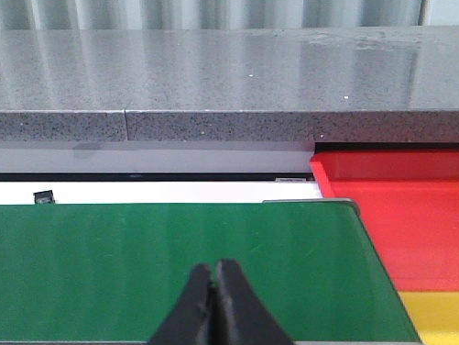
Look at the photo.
| the red plastic tray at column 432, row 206 left-right relation to gripper | right |
| forward fingertip travel left to the red plastic tray | 35.0 centimeters |
